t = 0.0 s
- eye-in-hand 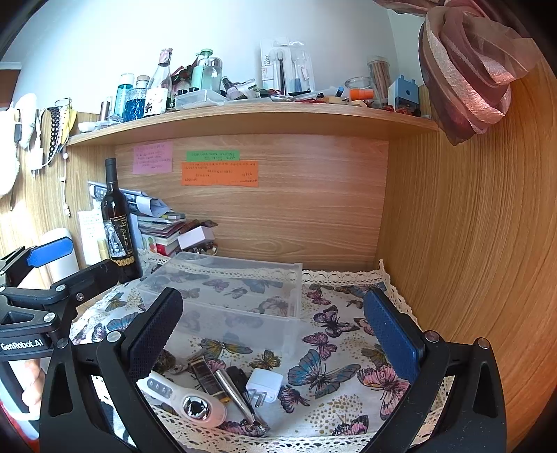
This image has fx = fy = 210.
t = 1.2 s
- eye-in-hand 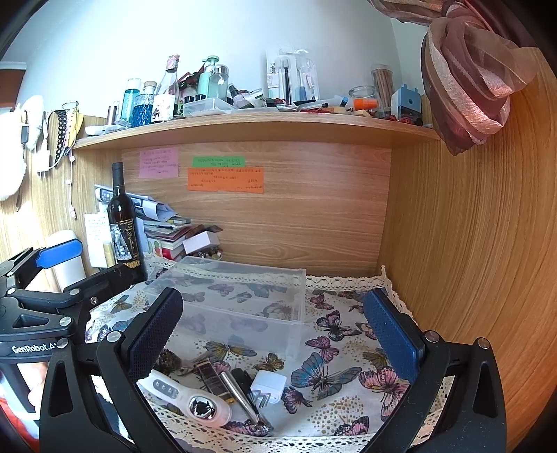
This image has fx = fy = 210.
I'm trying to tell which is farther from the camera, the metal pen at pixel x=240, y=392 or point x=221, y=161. Point x=221, y=161
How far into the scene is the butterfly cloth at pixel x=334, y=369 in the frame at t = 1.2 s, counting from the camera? 0.253 m
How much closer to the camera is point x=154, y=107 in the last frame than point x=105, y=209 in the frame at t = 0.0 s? 0.048 m
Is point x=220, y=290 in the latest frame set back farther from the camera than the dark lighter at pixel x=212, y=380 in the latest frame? Yes
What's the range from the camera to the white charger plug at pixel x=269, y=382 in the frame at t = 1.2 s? 0.203 m
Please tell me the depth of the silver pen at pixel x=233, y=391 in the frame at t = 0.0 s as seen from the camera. 0.199 m
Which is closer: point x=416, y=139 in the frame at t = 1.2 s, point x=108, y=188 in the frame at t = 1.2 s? Point x=416, y=139 in the frame at t = 1.2 s
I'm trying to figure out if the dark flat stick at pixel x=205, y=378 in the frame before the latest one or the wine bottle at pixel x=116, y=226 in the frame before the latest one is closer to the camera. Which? The dark flat stick
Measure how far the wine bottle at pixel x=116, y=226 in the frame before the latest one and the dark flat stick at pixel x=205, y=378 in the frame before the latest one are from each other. 0.358 m
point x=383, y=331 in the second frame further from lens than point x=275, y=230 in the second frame No
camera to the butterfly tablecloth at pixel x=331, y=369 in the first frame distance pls 0.244 m
